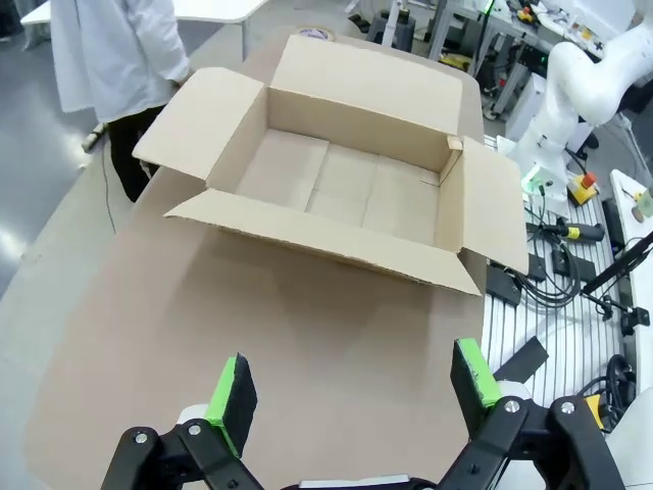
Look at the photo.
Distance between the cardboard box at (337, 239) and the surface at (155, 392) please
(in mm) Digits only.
308
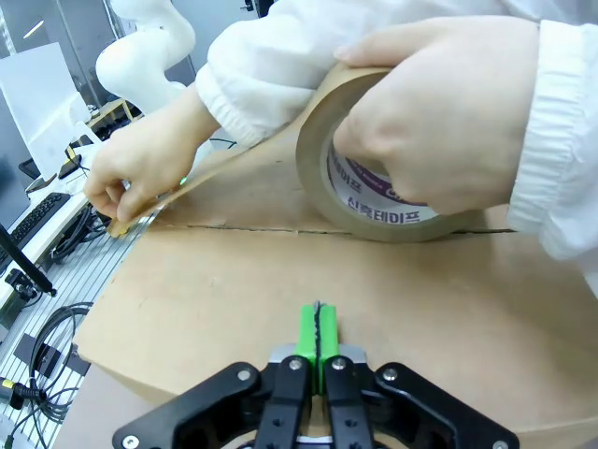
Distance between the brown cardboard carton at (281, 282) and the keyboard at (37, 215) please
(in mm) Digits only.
918
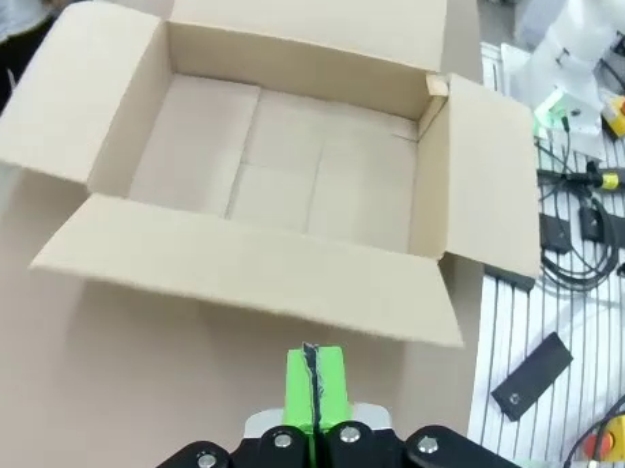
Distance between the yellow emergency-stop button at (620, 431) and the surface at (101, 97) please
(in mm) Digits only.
822
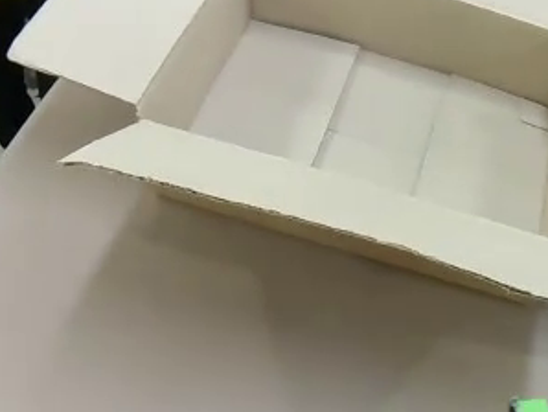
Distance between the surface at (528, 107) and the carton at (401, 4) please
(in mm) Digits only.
180
